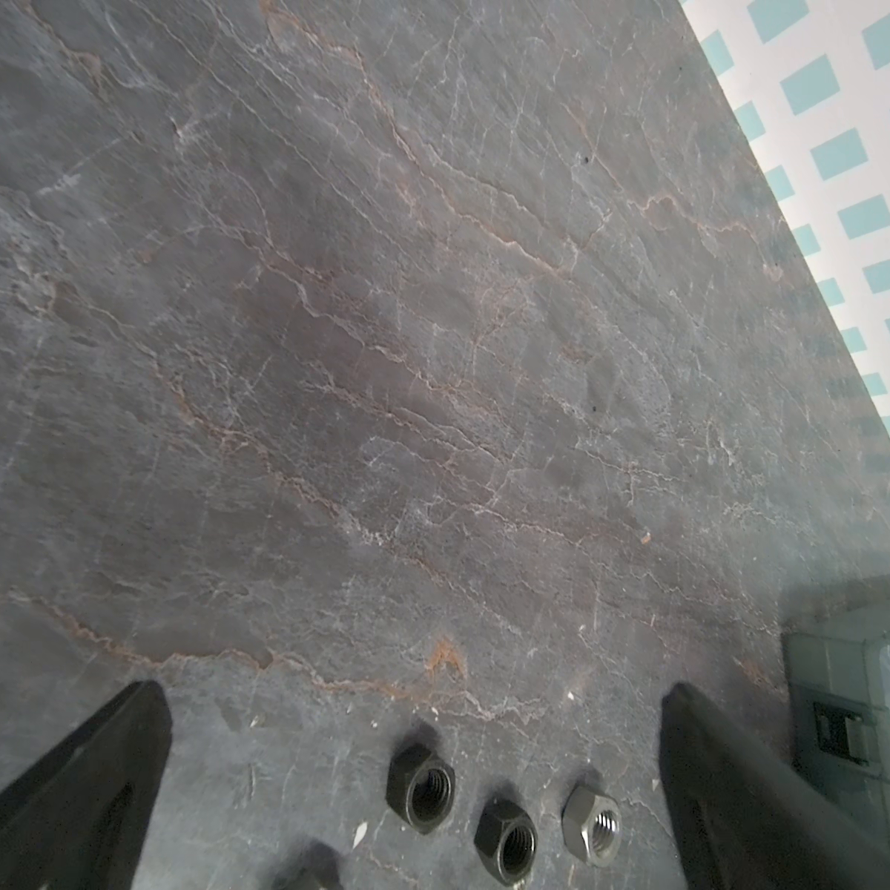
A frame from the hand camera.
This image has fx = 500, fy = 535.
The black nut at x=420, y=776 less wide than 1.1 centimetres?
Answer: no
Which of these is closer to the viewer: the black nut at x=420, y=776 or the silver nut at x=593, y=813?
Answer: the black nut
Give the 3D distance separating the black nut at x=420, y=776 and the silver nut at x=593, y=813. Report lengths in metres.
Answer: about 0.095 metres
